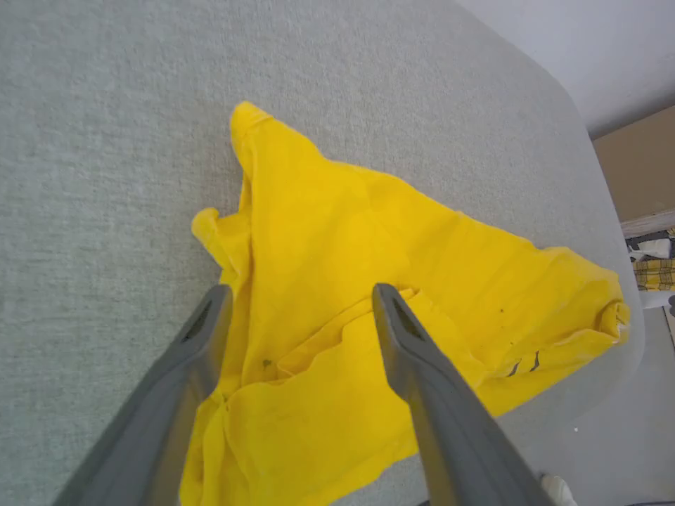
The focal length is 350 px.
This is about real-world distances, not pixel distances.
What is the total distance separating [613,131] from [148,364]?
1.220 m

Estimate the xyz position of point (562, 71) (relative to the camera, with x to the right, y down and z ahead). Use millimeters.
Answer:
(492, -399, 761)

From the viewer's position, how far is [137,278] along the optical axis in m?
0.129

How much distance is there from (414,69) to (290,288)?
0.216 metres

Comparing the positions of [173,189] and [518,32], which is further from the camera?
[518,32]

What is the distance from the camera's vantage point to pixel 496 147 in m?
0.311

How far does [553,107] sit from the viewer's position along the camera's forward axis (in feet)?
1.474

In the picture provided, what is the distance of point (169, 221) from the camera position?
0.138 meters

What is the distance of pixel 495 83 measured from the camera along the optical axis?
0.355 meters

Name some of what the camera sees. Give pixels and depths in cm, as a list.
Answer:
- cloth (361, 231): 16.8 cm

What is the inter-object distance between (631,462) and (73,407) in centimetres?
150.9

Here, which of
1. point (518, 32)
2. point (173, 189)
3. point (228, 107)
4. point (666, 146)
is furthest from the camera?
point (666, 146)

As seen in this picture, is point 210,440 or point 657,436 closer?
point 210,440

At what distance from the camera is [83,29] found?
0.134 metres

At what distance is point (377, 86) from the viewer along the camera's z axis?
23.4 cm

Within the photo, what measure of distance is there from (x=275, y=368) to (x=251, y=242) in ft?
0.174

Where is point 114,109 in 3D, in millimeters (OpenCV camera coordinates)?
(-92, -59, 134)

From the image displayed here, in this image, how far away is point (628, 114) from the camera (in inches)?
37.79
